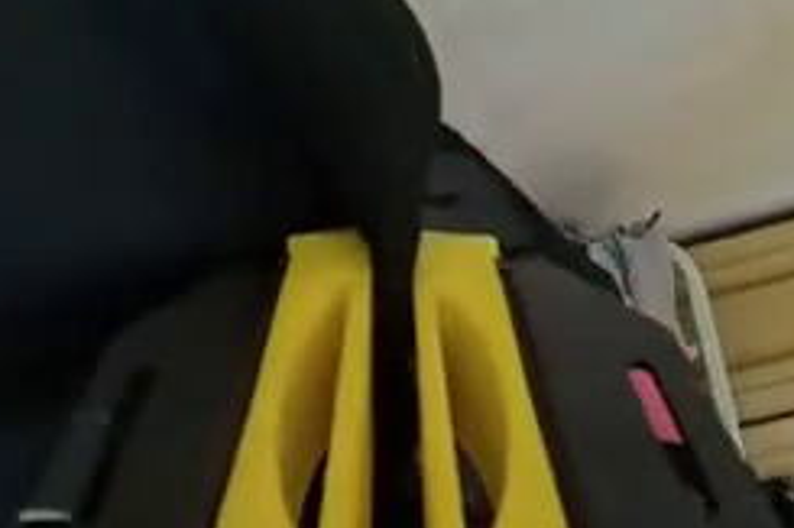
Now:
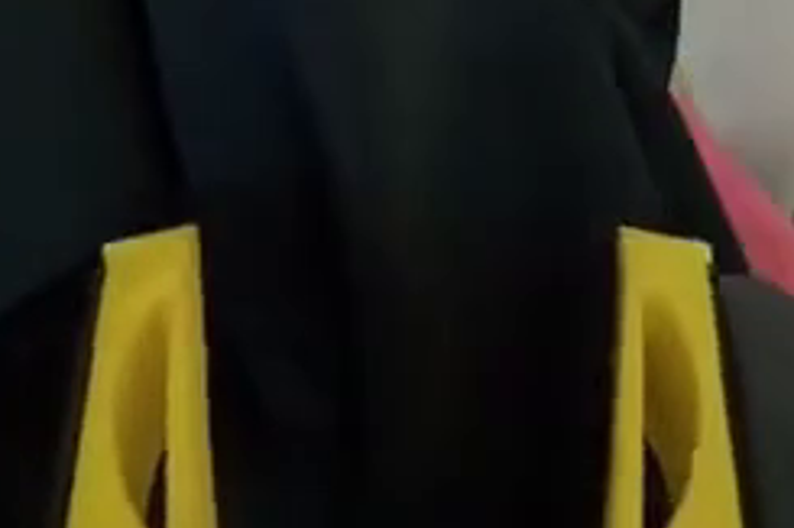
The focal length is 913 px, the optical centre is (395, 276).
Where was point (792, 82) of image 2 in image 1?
[571, 113]
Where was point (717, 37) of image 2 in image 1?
[487, 92]
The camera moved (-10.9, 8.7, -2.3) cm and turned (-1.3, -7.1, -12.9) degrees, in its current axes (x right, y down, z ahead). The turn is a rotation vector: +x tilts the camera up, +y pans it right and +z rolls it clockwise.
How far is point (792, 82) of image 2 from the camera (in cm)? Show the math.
In image 1: (571, 113)
Lens distortion: too large to triangulate
Depth ≈ 105.4 cm
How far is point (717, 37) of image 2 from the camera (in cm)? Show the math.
In image 1: (487, 92)
Lens distortion: too large to triangulate
Depth ≈ 97.4 cm
